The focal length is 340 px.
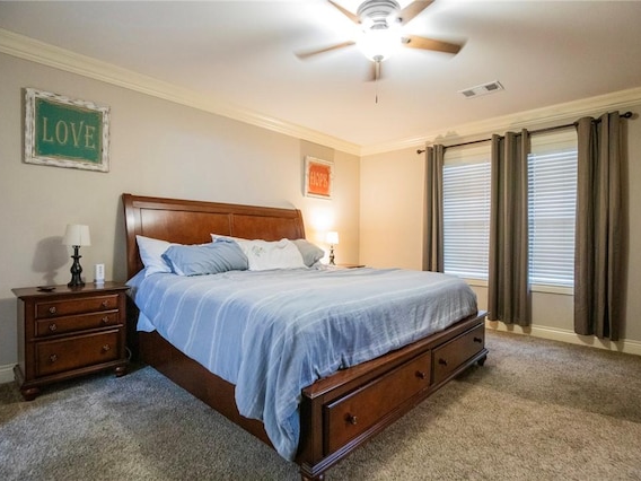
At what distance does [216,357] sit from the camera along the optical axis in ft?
5.84

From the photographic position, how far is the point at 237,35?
2.41 meters

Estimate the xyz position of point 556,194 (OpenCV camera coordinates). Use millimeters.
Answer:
(2556, -494, 3695)

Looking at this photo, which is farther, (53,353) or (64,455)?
(53,353)

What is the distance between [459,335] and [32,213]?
332 centimetres

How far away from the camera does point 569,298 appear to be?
11.8 feet

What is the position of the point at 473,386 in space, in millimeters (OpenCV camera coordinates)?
(1114, 1066, 2488)

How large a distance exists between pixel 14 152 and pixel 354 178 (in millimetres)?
4019

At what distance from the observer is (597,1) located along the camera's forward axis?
2022 millimetres

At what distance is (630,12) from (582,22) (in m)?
0.24

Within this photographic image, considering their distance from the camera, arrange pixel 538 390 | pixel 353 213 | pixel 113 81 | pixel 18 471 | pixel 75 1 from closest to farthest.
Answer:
pixel 18 471 → pixel 75 1 → pixel 538 390 → pixel 113 81 → pixel 353 213

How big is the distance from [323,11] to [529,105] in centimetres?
269

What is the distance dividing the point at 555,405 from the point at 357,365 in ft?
4.96

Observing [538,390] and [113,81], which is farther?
[113,81]

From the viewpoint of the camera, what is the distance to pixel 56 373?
2284 mm

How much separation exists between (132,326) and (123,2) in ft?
7.78

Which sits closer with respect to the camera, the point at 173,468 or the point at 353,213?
the point at 173,468

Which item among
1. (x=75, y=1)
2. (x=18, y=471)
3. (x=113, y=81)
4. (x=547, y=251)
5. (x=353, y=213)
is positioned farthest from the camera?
(x=353, y=213)

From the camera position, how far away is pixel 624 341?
331cm

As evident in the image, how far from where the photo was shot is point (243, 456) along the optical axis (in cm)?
167

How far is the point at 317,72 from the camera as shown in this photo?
2.95 meters

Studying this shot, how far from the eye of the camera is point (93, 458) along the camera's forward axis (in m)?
1.63

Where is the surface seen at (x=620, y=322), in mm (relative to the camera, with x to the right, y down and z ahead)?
(2901, 793, 3311)
